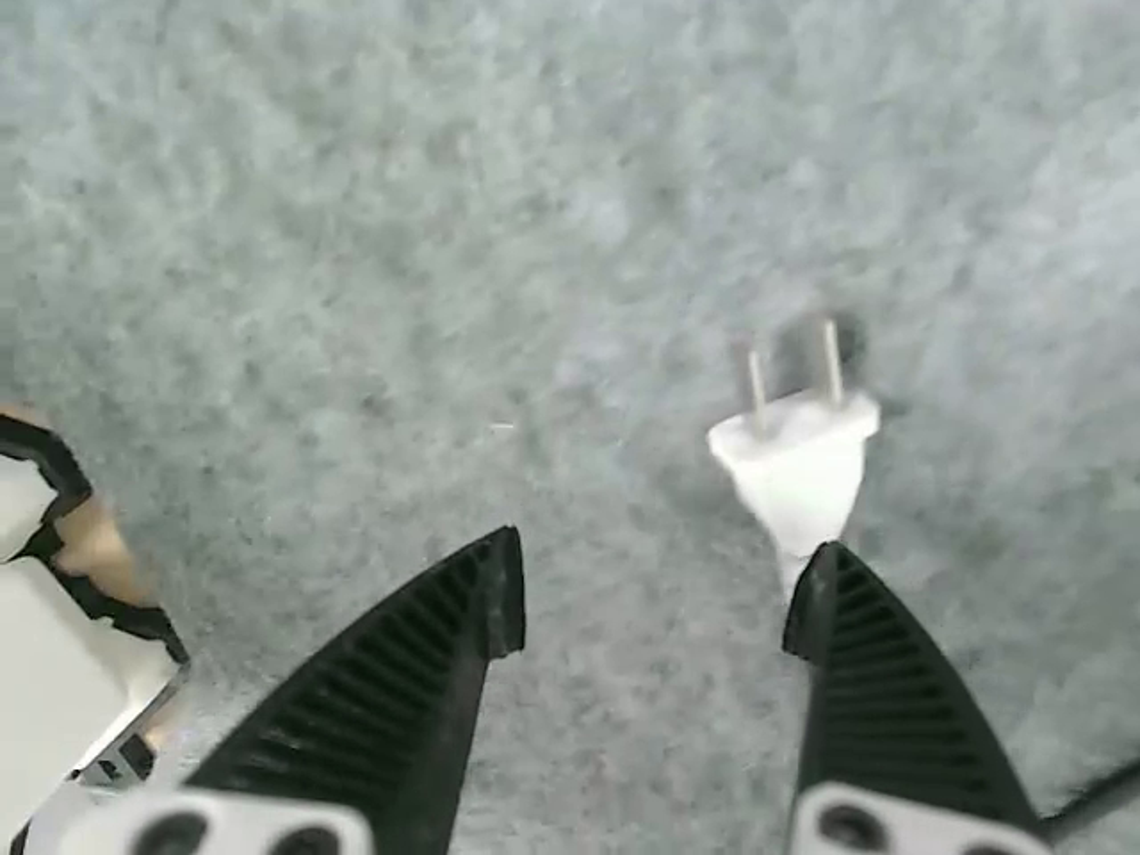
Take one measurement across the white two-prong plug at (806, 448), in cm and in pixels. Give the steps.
True size ≈ 2.7 cm
Endpoints: (735, 485), (881, 410)
Size in the image = √((881 − 735)² + (485 − 410)²) = 164 px
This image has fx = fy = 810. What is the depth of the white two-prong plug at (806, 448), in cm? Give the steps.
Depth = focal length × true size ÷ size in the image = 810 × 2.7 ÷ 164 = 13.3 cm
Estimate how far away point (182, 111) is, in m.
0.132
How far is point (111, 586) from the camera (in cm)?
19.6
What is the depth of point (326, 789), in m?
0.081
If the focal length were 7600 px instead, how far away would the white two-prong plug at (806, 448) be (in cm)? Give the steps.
Depth = focal length × true size ÷ size in the image = 7600 × 2.7 ÷ 164 = 125.1 cm
